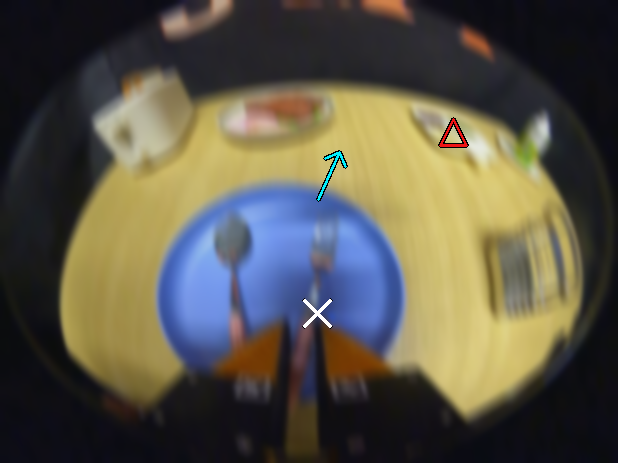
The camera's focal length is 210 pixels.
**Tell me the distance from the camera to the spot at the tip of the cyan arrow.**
It's roughly 260 mm from the lens.

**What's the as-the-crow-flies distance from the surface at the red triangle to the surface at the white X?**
402 mm or so.

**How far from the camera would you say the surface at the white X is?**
The depth is 154 mm.

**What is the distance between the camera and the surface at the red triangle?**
272 mm or so.

